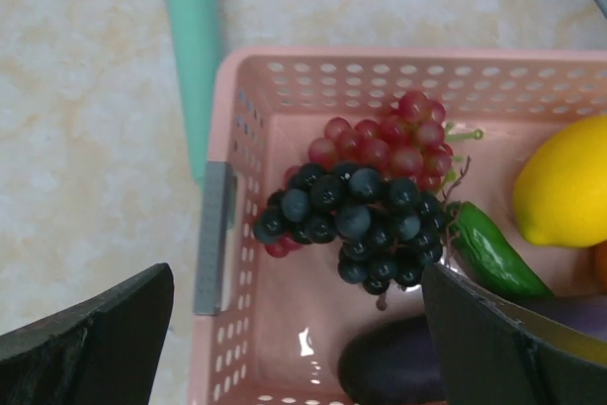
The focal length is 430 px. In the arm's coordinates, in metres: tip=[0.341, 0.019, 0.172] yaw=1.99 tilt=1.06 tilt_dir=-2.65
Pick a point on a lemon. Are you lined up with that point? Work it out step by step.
Lemon: pixel (586, 184)
Where the gripper would land, going straight down: (326, 283)
Gap right in the image ≈ 0.144 m
Gap up in the image ≈ 0.051 m
Image right, in the arm's axes = (cos(yaw), sin(yaw)) = (cos(1.99), sin(1.99)) = (-0.407, 0.913)
Image up, in the arm's axes = (-sin(yaw), cos(yaw)) = (-0.913, -0.407)
Move = gap right × image right + gap up × image up = 0.144 × (-0.407, 0.913) + 0.051 × (-0.913, -0.407) = (-0.105, 0.111) m
Target = tip + move = (0.341, 0.019) + (-0.105, 0.111) = (0.236, 0.130) m
Length of the move = √((-0.105)² + 0.111²) = 0.153 m
Lined up (within 0.02 m)? 0.153 ≥ 0.02, so no
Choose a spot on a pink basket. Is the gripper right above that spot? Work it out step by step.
Pink basket: pixel (281, 314)
Where the gripper would land, going straight down: (326, 283)
Gap right in the image ≈ -0.030 m
Gap up in the image ≈ -0.021 m
Image right, in the arm's axes = (cos(yaw), sin(yaw)) = (cos(1.99), sin(1.99)) = (-0.407, 0.913)
Image up, in the arm's axes = (-sin(yaw), cos(yaw)) = (-0.913, -0.407)
Move = gap right × image right + gap up × image up = -0.030 × (-0.407, 0.913) + (-0.021) × (-0.913, -0.407) = (0.031, -0.019) m
Target = tip + move = (0.341, 0.019) + (0.031, -0.019) = (0.372, 0.000) m
Length of the move = √(0.031² + (-0.019)²) = 0.036 m
Lined up (within 0.02 m)? 0.036 ≥ 0.02, so no
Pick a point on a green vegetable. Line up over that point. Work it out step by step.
Green vegetable: pixel (504, 274)
Where the gripper would land, going straight down: (326, 283)
Gap right in the image ≈ 0.109 m
Gap up in the image ≈ 0.005 m
Image right, in the arm's axes = (cos(yaw), sin(yaw)) = (cos(1.99), sin(1.99)) = (-0.407, 0.913)
Image up, in the arm's axes = (-sin(yaw), cos(yaw)) = (-0.913, -0.407)
Move = gap right × image right + gap up × image up = 0.109 × (-0.407, 0.913) + 0.005 × (-0.913, -0.407) = (-0.049, 0.097) m
Target = tip + move = (0.341, 0.019) + (-0.049, 0.097) = (0.292, 0.116) m
Length of the move = √((-0.049)² + 0.097²) = 0.109 m
Lined up before moving (within 0.02 m)? 0.109 ≥ 0.02, so no
